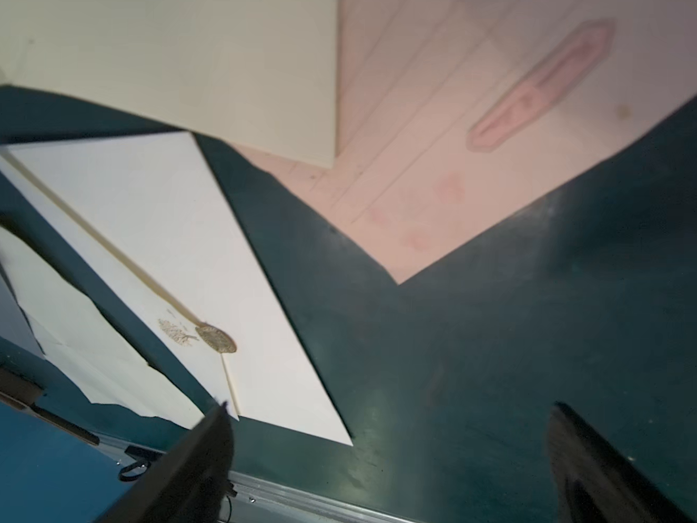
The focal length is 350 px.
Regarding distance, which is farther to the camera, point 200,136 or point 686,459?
point 686,459

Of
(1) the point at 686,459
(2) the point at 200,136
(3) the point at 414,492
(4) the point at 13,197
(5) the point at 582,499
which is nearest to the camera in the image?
(5) the point at 582,499

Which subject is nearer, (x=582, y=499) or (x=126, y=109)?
(x=582, y=499)

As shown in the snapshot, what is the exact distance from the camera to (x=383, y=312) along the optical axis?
143mm

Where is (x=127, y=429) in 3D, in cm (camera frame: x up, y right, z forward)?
(-20.3, -28.8, 51.7)

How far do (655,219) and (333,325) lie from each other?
122 mm

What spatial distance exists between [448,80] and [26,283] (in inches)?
12.08

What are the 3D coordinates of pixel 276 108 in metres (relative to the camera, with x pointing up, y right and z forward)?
(0.040, -0.019, 0.097)

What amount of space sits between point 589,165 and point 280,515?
62.7 centimetres

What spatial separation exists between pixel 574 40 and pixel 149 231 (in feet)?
0.544

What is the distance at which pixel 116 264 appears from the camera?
7.65 inches

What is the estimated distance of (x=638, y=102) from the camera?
0.065 metres

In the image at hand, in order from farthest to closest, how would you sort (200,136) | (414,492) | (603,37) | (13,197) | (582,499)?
(414,492), (13,197), (200,136), (582,499), (603,37)

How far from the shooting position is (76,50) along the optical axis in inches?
4.29

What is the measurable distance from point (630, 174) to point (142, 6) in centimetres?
12.6

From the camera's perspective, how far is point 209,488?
0.317ft

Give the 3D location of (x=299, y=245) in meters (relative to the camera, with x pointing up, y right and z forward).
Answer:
(0.006, -0.018, 0.134)

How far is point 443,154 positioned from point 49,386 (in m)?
0.581

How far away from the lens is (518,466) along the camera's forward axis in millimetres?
195

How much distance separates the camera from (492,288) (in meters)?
0.114

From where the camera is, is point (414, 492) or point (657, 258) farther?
point (414, 492)

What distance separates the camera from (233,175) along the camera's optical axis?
0.398 feet

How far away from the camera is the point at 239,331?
0.197m
